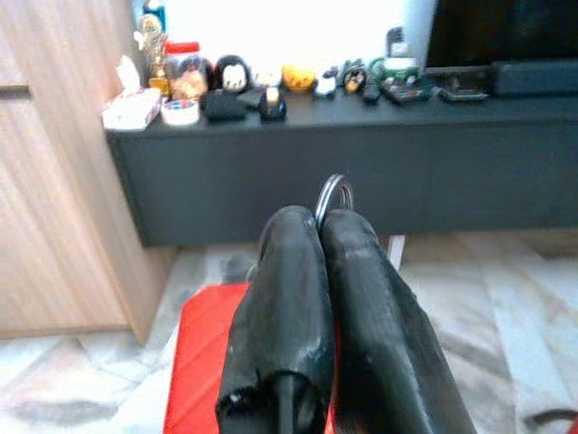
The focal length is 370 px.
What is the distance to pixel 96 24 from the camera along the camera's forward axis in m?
0.831

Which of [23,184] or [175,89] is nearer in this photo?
[23,184]

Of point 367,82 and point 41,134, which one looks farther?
point 367,82

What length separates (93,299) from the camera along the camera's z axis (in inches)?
35.59

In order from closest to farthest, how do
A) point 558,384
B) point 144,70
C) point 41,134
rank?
point 41,134
point 558,384
point 144,70

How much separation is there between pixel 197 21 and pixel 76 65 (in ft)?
1.508

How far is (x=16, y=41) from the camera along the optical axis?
0.586m

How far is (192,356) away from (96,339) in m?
0.736

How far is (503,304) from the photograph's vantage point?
111.5 cm

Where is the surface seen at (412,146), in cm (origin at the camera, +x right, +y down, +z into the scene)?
(30.7, -16.1, 88.8)

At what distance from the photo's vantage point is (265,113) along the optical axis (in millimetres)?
886

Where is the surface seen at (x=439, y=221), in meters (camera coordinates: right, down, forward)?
(0.427, 0.027, 1.014)

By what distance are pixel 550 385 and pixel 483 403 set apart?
0.619ft

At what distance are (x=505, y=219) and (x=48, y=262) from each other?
3.865 feet

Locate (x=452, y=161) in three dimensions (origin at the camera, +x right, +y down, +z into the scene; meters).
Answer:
(0.416, -0.127, 0.912)

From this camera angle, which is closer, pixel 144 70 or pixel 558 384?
pixel 558 384

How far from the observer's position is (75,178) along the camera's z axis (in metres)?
0.723

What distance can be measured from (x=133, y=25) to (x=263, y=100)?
48.6 cm

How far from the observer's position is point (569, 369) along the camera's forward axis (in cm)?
93.2

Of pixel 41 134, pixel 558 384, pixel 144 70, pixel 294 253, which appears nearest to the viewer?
pixel 294 253

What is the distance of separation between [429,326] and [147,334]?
110.5 centimetres

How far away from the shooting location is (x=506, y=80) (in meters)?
0.958

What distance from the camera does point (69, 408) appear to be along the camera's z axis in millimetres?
879
